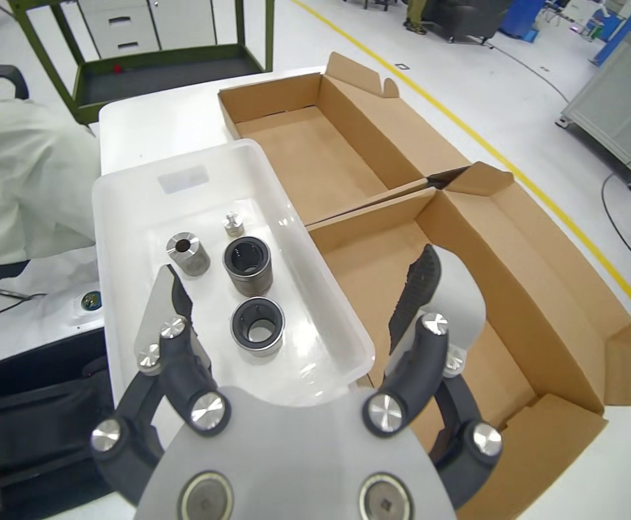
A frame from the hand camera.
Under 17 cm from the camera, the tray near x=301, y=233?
no
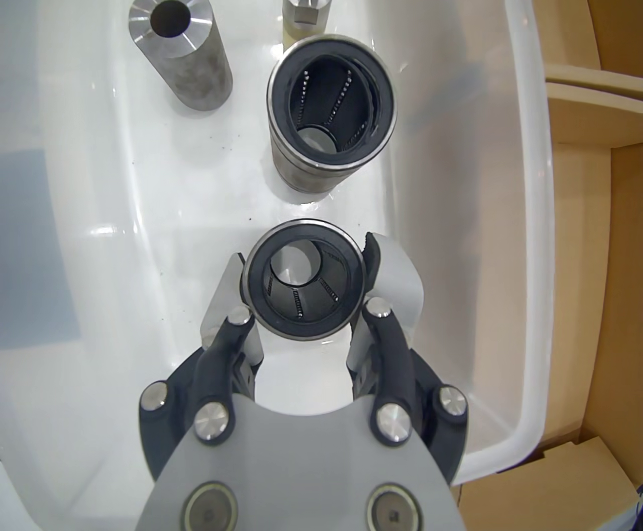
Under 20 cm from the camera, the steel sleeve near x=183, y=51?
yes
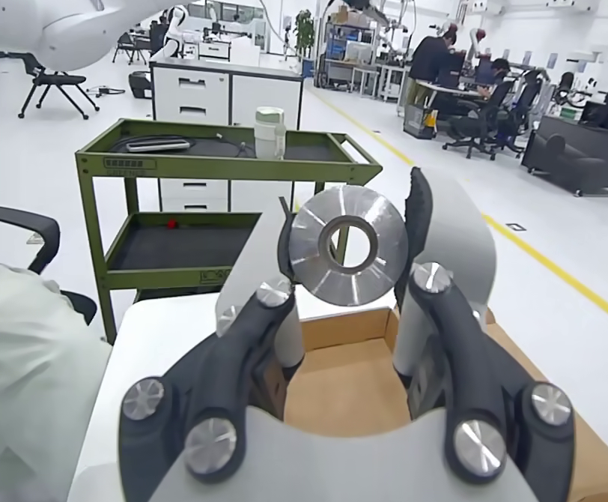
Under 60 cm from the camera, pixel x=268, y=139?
no
